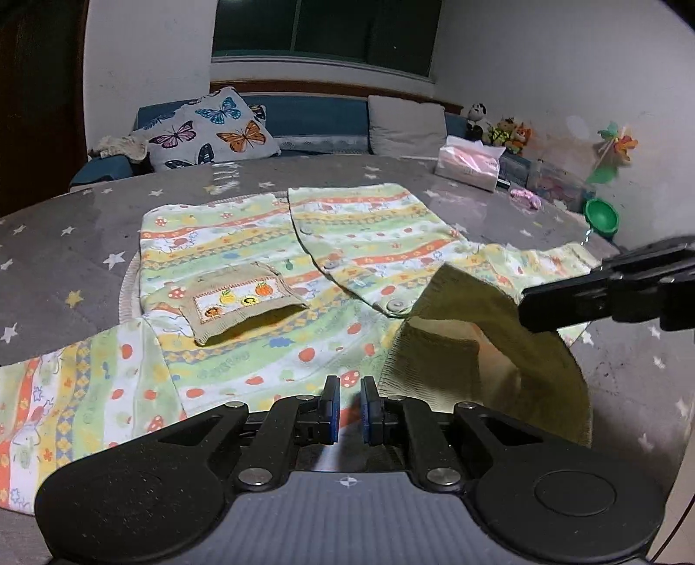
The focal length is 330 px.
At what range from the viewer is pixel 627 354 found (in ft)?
0.75

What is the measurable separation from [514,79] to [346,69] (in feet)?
4.27

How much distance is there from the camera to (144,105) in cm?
125.5

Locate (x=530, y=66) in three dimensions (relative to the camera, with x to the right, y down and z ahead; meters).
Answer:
(1.284, -1.709, 1.559)

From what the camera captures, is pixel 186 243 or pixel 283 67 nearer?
pixel 186 243

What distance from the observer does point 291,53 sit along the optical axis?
1909mm

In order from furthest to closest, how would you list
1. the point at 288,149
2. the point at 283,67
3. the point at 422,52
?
the point at 422,52
the point at 283,67
the point at 288,149

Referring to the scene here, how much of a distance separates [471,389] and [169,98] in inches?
77.87

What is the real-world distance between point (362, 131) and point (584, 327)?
1909mm

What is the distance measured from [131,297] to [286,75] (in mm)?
2361

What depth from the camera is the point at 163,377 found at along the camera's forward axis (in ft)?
0.50

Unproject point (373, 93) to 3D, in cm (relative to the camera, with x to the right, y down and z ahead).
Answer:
(17.3, -162.0, 207.6)

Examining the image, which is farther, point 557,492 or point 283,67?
point 283,67

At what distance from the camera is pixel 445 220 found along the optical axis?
0.39 metres

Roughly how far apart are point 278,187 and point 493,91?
247.1 centimetres

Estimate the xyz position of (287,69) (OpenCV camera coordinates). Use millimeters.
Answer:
(-458, -1708, 1844)

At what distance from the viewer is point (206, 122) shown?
3.948 feet

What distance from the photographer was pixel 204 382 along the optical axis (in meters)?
0.16

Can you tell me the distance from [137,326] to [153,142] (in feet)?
4.61

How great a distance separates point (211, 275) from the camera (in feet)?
0.77

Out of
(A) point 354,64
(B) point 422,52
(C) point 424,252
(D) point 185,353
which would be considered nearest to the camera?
(D) point 185,353

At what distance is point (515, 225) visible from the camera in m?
0.42

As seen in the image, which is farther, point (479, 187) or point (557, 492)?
point (479, 187)
